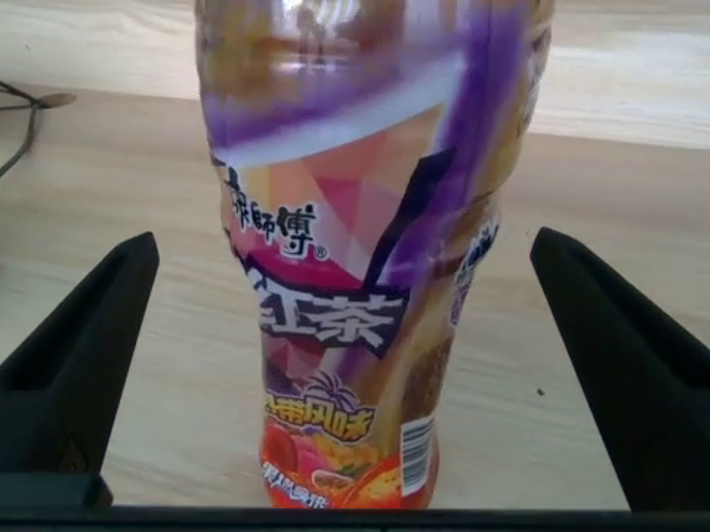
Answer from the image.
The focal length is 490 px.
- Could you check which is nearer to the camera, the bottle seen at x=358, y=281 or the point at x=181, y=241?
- the bottle seen at x=358, y=281
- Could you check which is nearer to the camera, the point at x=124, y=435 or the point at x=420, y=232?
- the point at x=420, y=232
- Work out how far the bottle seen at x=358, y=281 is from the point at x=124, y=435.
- ~0.171 m
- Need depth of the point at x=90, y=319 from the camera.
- The depth is 0.086 m.
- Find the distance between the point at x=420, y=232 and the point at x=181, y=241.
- 0.262 m
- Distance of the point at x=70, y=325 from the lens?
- It's about 0.084 m away.
